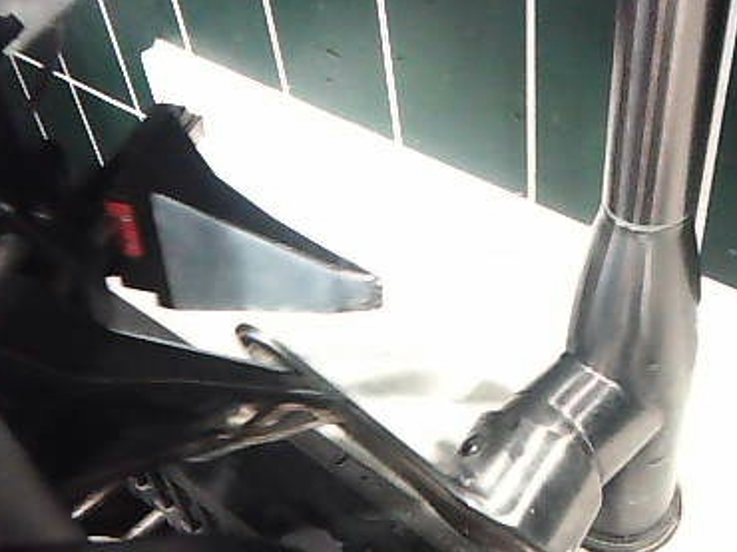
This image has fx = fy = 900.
1. How much distance separates the camera from the spot at pixel x=395, y=545? Give it in centimetres.
Approximately 32.8 centimeters.
2. I want to know how far the spot at pixel x=560, y=28 is from the camera. Give it in centimetres.
Approximately 31.4 centimeters.
3. Which lies at a shorter distance from the camera: the spot at pixel x=2, y=365 or the spot at pixel x=556, y=220?
The spot at pixel x=2, y=365.
4. Checking: how far is the spot at pixel x=487, y=52 from my camera right now? Give it in centimetres.
Approximately 34.5 centimeters.
5. Farther one, the spot at pixel x=78, y=260 or the spot at pixel x=666, y=547?
The spot at pixel x=666, y=547.
6. how far the spot at pixel x=560, y=28 from the spot at pixel x=395, y=545
Give it in centimetres.
Approximately 19.3 centimeters.
7. I need the actual distance from the spot at pixel x=666, y=547 to the spot at pixel x=78, y=260, not the on-screen one. Give it in centimetres.
Approximately 22.1 centimeters.
